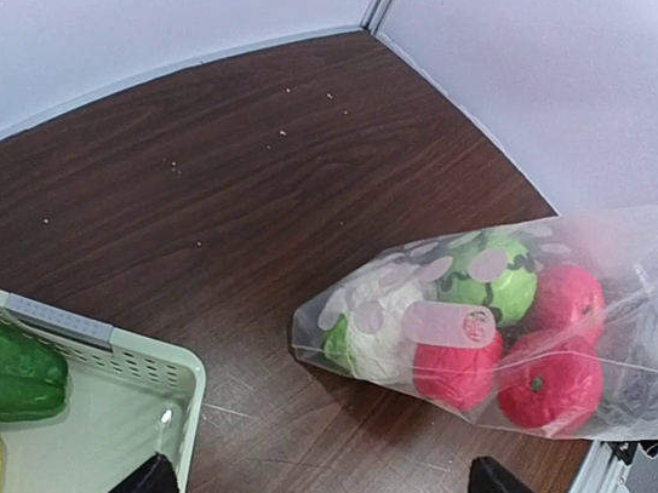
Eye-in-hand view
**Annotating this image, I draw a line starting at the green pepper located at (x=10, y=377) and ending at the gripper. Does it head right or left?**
right

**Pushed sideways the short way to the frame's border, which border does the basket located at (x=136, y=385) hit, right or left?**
left

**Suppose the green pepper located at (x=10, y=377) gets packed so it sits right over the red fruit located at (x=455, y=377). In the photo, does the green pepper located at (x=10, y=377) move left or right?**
right

